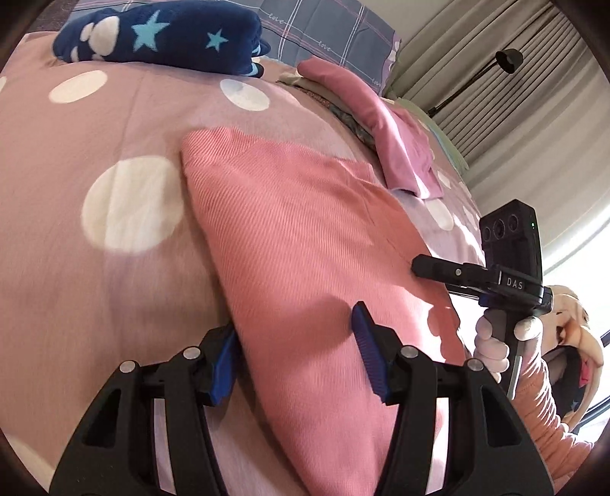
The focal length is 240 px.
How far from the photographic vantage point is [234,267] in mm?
106

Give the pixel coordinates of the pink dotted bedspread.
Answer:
[95, 286]

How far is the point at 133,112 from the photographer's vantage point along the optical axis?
128 millimetres

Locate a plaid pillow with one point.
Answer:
(324, 34)

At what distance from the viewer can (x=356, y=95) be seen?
272mm

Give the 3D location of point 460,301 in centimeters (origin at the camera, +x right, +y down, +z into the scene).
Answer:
(21.1, 7.2, 25.8)

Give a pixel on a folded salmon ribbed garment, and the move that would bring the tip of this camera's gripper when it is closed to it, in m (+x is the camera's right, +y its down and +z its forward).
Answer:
(305,237), offset (0.002, -0.041, 0.008)

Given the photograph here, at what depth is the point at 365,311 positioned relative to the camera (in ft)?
0.356

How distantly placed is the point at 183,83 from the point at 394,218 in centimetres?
25.7

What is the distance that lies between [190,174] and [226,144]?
0.039 m

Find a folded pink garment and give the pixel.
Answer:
(392, 140)

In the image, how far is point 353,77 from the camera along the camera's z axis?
27.6 centimetres

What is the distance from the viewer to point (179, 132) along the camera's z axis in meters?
0.143

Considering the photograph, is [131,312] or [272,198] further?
[272,198]

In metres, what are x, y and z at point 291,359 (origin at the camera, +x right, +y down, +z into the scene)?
(-0.005, 0.049, 0.095)

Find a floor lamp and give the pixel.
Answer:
[507, 61]

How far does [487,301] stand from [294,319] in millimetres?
159

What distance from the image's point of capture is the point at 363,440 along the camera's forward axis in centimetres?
8.9

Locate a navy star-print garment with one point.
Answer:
[160,34]

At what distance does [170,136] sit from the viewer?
0.137 m

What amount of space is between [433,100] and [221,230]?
147.4cm

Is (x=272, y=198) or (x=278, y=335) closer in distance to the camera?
(x=278, y=335)

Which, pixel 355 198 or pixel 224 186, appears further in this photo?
pixel 355 198
